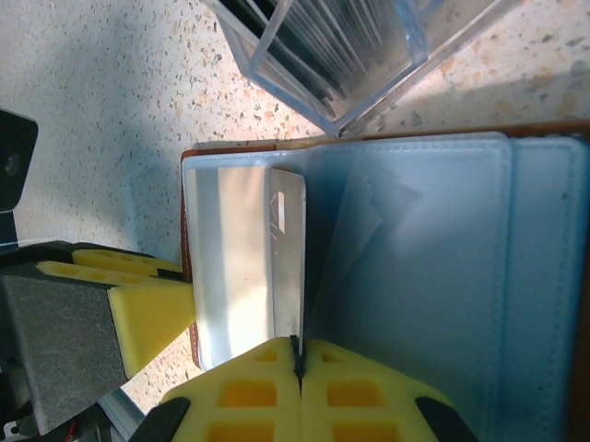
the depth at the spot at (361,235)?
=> 0.098 metres.
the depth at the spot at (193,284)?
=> 0.155 metres.
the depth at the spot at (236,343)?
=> 0.140 metres.
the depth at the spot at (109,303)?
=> 0.130 metres.
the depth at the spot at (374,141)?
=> 0.093 metres.
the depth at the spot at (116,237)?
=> 0.248 metres.
